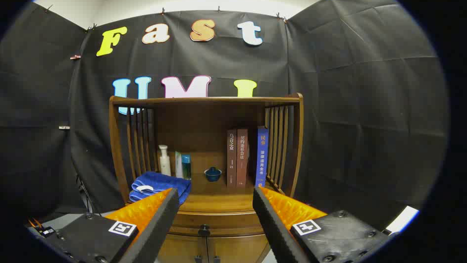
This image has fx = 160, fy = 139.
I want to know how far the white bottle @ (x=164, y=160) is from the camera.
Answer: Somewhere near 62.5 centimeters.
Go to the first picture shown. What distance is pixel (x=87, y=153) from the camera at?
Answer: Around 93.1 centimeters.
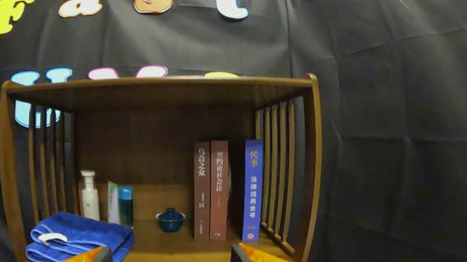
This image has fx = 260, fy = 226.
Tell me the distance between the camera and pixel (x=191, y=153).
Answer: Roughly 70.9 centimeters.
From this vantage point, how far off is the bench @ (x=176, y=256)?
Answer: I'd estimate 45.5 centimeters.
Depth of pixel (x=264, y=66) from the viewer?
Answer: About 116.9 centimeters from the camera.
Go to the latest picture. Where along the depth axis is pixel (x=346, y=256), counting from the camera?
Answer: Its depth is about 83.4 centimeters.
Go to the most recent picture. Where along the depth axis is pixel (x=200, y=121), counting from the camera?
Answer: 72.0 centimeters from the camera.
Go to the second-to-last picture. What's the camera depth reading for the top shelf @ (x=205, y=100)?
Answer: The camera is 40.0 centimeters from the top shelf @ (x=205, y=100).
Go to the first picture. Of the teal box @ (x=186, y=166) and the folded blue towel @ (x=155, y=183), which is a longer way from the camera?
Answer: The teal box sits farther back.
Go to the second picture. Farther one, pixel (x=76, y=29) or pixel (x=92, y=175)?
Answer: Looks like pixel (x=76, y=29).
